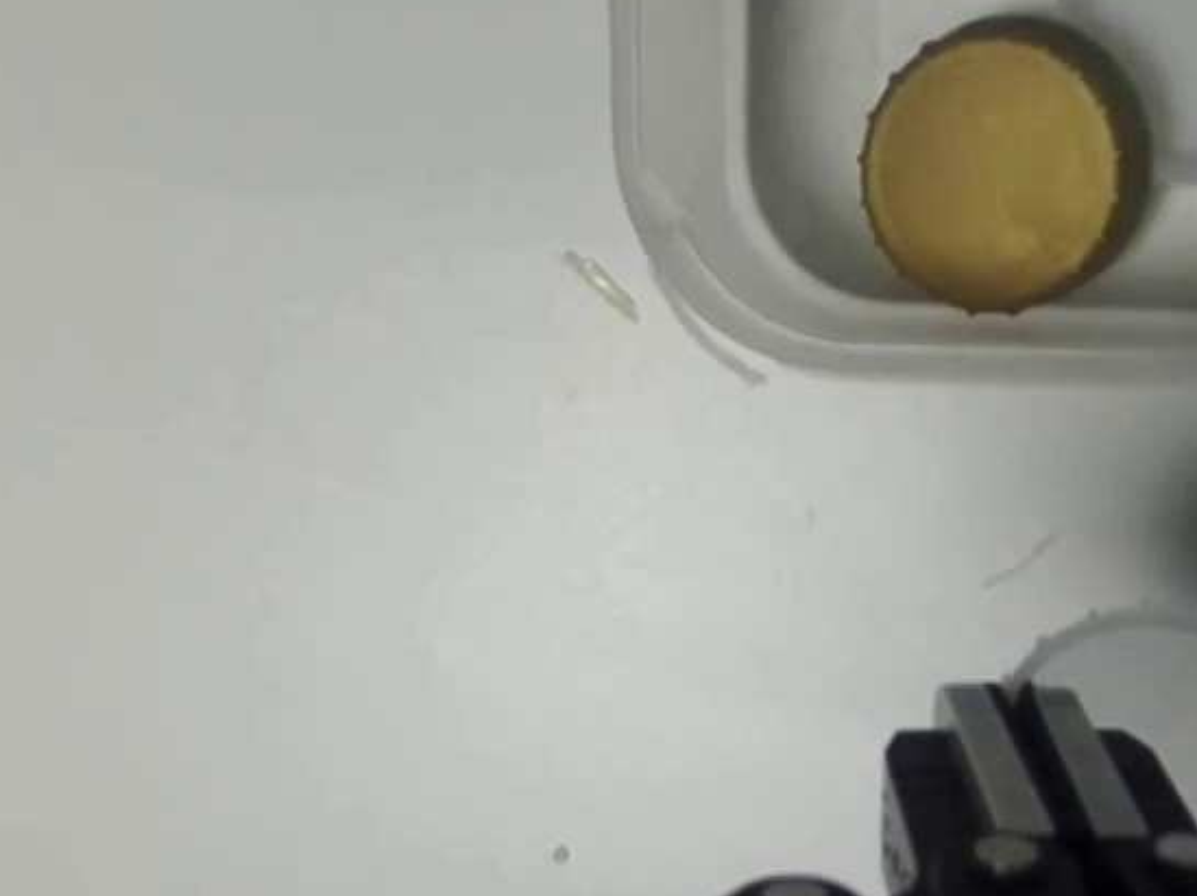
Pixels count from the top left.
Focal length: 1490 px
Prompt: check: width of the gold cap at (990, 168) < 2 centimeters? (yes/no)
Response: no

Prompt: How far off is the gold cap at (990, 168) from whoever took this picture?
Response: around 20.2 centimeters

